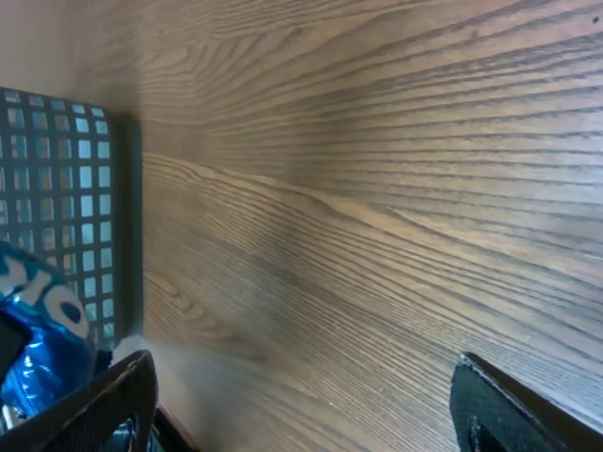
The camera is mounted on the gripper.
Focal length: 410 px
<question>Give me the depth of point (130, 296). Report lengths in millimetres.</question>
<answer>The depth is 588 millimetres.</answer>
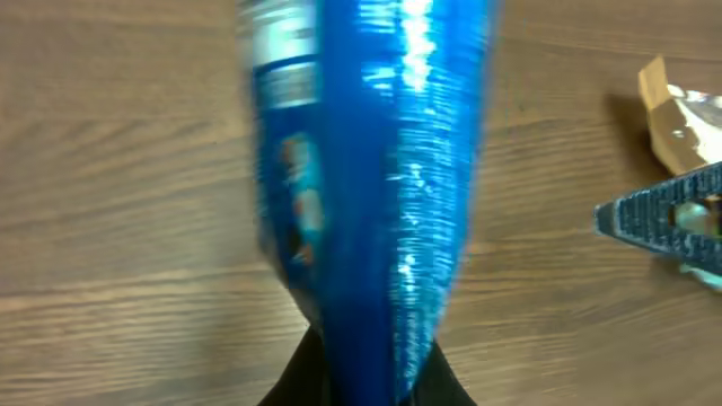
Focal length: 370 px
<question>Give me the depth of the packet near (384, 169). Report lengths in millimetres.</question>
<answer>The depth is 68 millimetres.</answer>
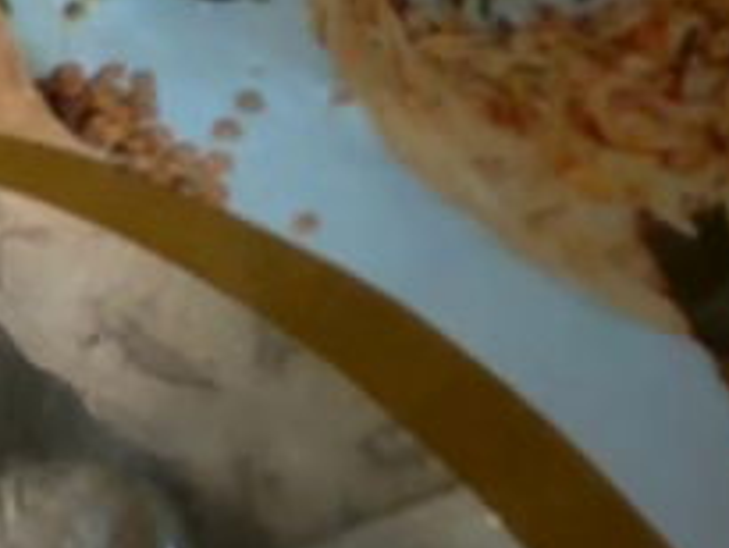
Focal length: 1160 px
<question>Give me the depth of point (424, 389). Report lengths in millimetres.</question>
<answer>The depth is 91 millimetres.</answer>
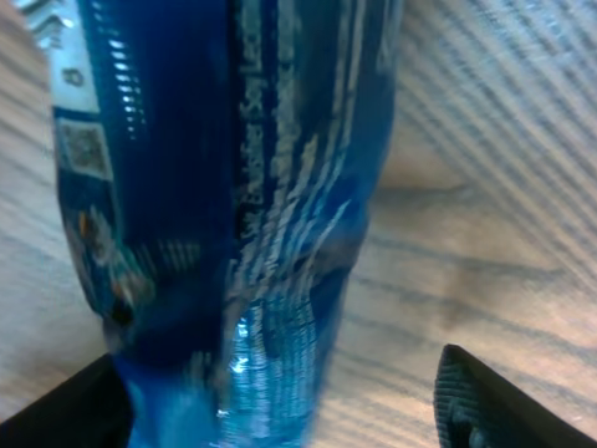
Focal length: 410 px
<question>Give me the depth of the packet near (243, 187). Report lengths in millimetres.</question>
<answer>The depth is 55 millimetres.</answer>
